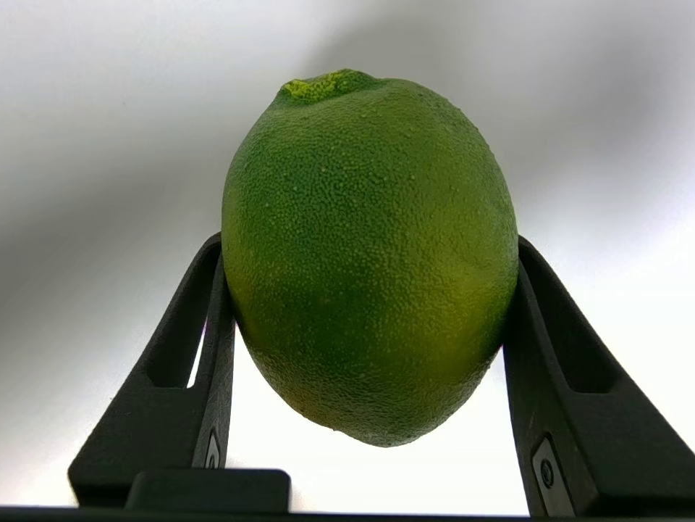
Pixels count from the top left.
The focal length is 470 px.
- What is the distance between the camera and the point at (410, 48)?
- 17.7 cm
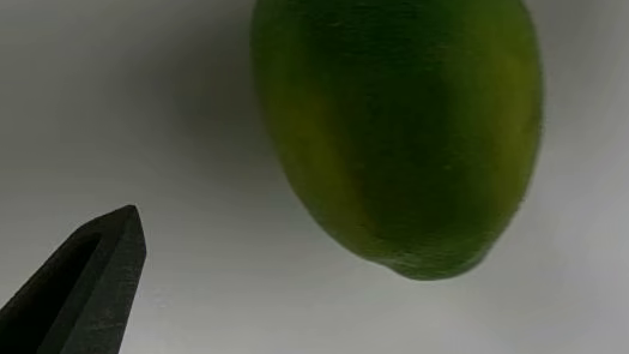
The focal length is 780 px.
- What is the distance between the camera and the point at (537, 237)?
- 25.0 cm
